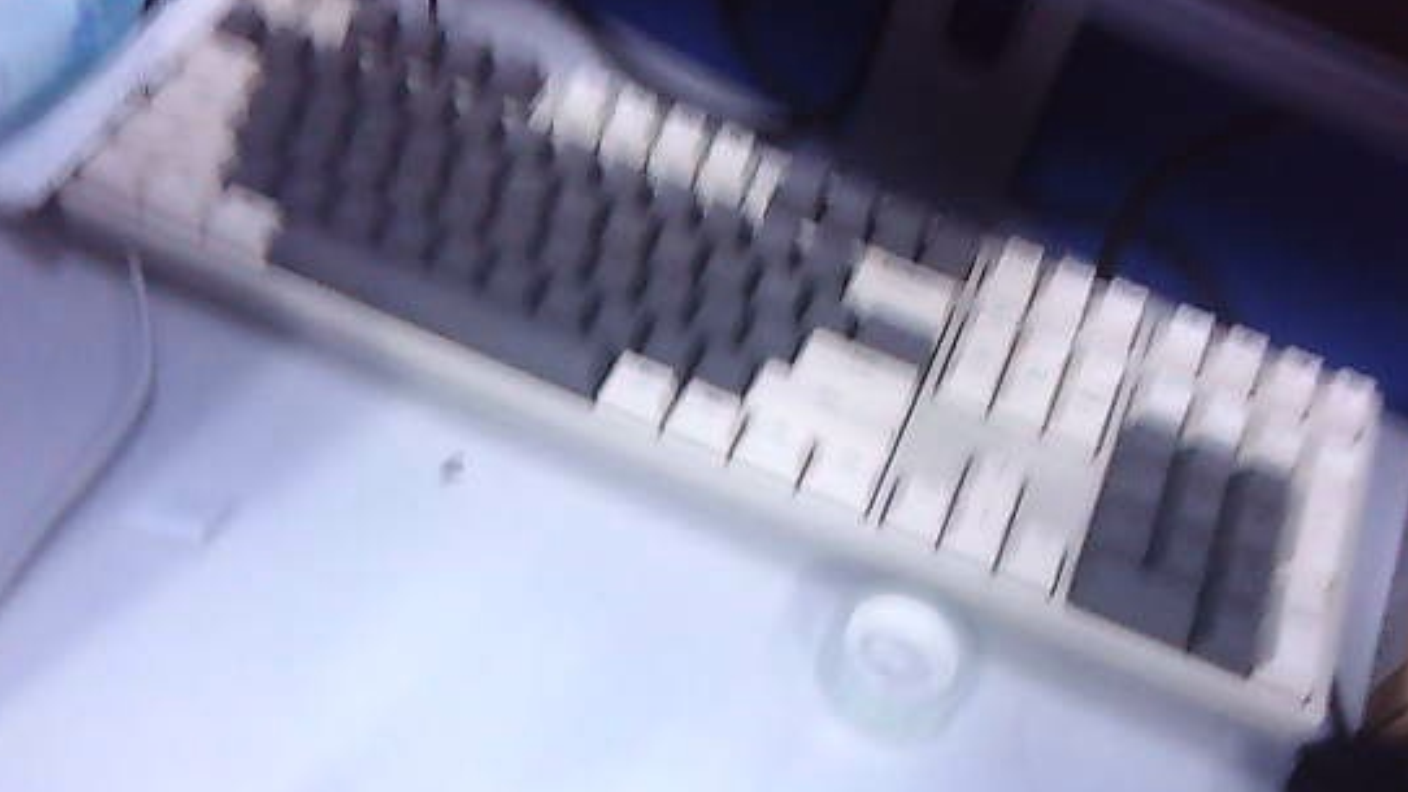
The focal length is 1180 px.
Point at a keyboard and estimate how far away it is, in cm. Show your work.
Position in the image: (1089, 460)
Edges: (152, 79), (1350, 567)
Size in pixels = sqrt((1350 - 152)**2 + (567 - 79)**2) = 1294 px
True size ~ 43.6 cm
Depth = focal length * true size / size in pixels = 1180 * 43.6 / 1294 = 39.8 cm
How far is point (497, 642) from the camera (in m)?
0.361
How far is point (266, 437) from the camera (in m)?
0.388
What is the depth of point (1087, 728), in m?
0.382
